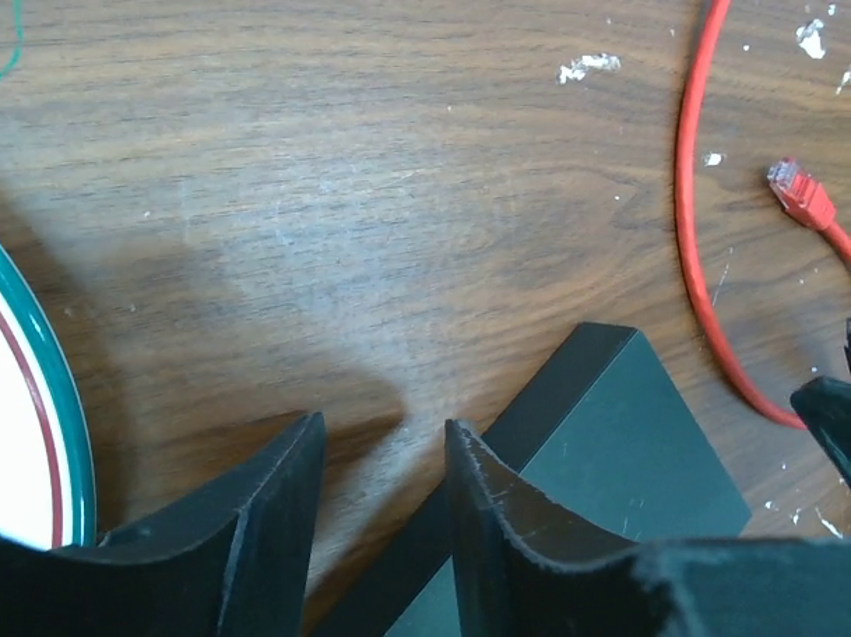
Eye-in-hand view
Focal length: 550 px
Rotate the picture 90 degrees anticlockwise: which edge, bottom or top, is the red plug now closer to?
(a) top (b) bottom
a
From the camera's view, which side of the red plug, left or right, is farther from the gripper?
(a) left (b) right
b
